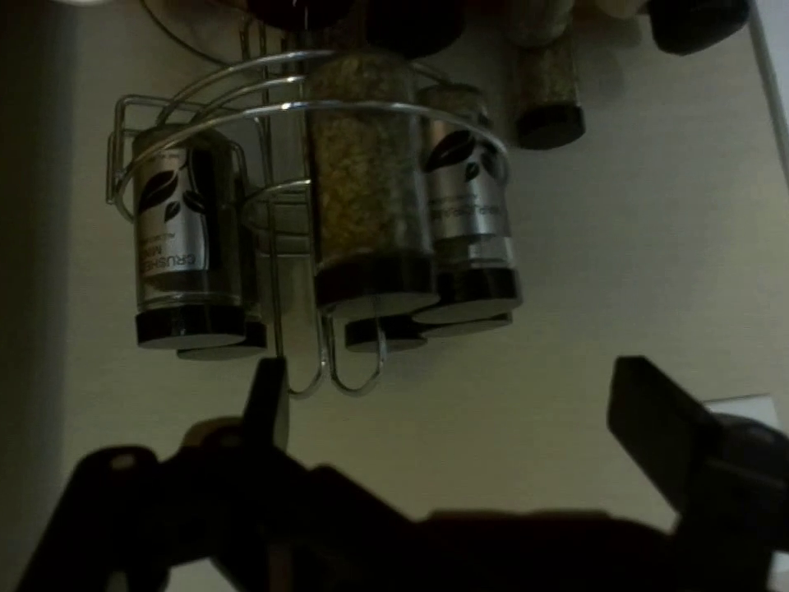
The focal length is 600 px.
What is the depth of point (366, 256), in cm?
20.1
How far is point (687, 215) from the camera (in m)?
0.44
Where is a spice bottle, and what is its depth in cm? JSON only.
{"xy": [188, 268], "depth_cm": 24.4}
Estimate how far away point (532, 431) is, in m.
0.39
